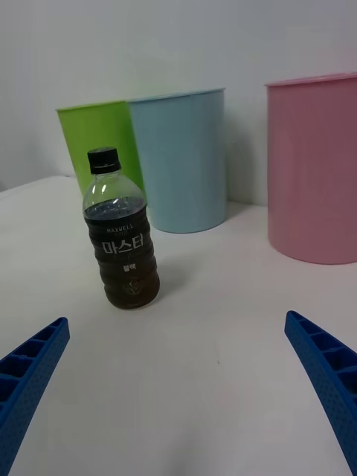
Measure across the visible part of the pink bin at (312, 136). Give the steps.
True span ≈ 21.9 cm
Edges: (312, 78), (312, 262)
Span in pixels = 262 − 78 = 184 px
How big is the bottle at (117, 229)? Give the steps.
True span ≈ 17.9 cm
Edges: (104, 148), (131, 307)
Span in pixels = √((131 − 104)² + (307 − 148)²) = 161 px
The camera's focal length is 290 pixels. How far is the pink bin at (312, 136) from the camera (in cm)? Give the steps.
Depth = focal length × true span / span in pixels = 290 × 21.9 / 184 = 34.5 cm
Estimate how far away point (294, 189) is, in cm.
36.1
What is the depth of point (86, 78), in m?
0.740
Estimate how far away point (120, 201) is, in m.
0.295
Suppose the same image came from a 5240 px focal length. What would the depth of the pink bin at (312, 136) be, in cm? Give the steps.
Depth = focal length × true span / span in pixels = 5240 × 21.9 / 184 = 623.7 cm
